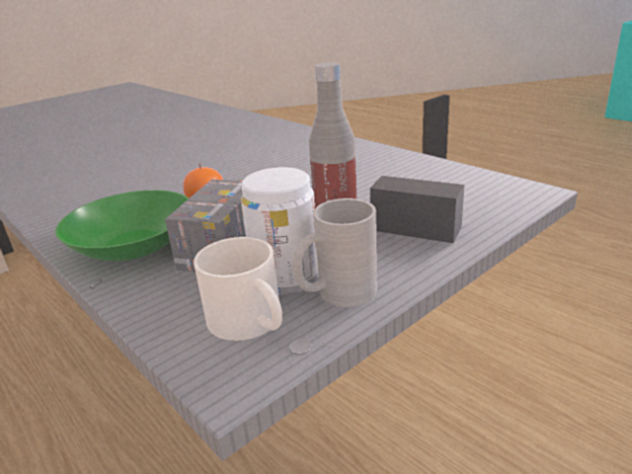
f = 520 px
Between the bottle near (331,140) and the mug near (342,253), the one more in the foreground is the mug.
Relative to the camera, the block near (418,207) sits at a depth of 690 mm.
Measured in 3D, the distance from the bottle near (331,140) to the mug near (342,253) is 168 mm.
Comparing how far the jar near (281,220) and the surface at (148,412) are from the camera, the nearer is the jar near (281,220).
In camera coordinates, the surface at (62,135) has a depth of 1303 mm.
